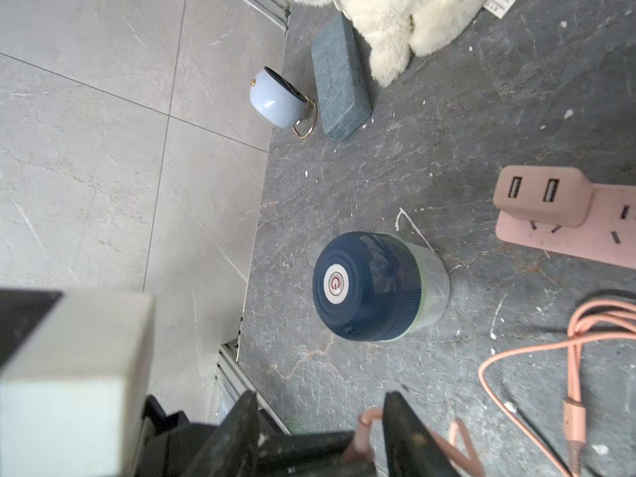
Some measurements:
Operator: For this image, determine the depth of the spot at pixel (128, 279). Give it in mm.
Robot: 541
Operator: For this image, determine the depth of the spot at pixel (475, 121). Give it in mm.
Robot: 266
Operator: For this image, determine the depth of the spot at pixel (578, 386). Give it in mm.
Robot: 185
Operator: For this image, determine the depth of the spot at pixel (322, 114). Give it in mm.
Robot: 399
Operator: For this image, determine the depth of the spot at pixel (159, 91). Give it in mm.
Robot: 533
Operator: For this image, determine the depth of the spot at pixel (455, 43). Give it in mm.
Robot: 290
